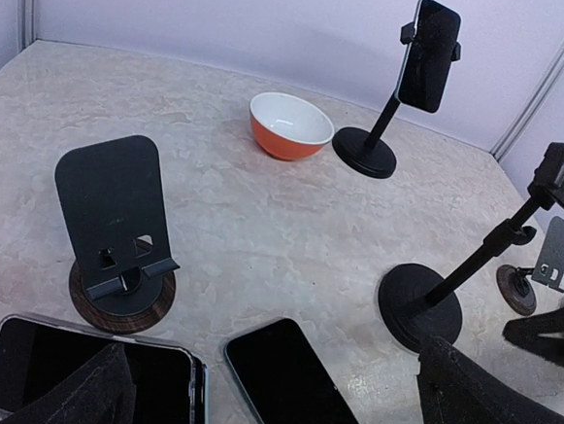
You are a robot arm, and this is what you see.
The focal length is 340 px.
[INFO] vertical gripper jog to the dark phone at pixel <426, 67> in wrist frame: 2.4 inches up
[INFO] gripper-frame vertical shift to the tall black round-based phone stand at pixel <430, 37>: 4.0 inches up
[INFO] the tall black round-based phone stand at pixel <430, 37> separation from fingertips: 16.6 inches
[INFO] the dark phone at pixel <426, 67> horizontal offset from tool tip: 7.8 inches right
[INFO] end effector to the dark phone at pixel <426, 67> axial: 14.0 inches
